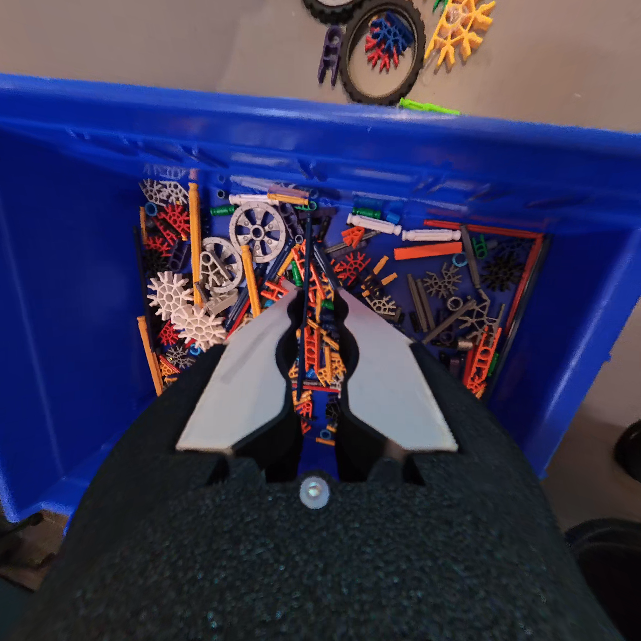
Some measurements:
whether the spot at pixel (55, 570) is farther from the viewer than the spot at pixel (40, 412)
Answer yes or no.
no
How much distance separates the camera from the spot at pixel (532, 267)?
roughly 15.9 cm
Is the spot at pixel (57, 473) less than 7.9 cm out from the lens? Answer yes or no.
no
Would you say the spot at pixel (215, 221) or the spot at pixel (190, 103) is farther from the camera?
the spot at pixel (215, 221)
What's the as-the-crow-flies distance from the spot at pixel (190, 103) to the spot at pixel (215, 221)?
roughly 11.6 cm
